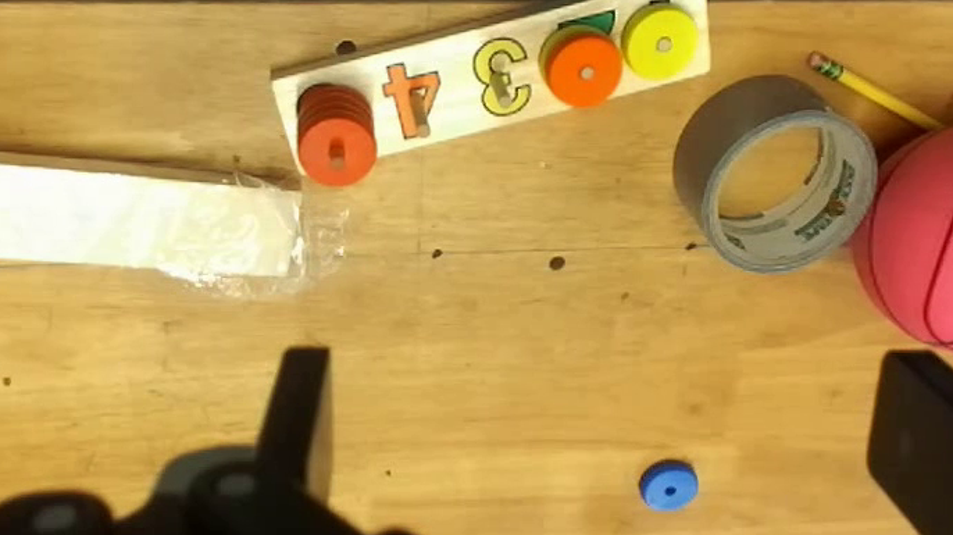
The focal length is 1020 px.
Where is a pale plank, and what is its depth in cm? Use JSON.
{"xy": [34, 199], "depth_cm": 49.4}
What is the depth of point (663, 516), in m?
0.693
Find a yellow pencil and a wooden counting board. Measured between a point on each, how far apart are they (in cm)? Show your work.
Yellow pencil: pixel (873, 92), depth ≈ 53.9 cm
Wooden counting board: pixel (457, 86), depth ≈ 50.7 cm
Offset across the image ≈ 22.1 cm
Depth offset = 53.9 - 50.7 = 3.2 cm
Distance = √(offset across the image² + depth offset²) = √(22.1² + 3.2²) = 22.3 cm
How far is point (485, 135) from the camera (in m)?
0.535
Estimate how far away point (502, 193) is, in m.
0.555
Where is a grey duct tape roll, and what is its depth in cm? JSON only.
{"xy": [773, 170], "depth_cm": 56.2}
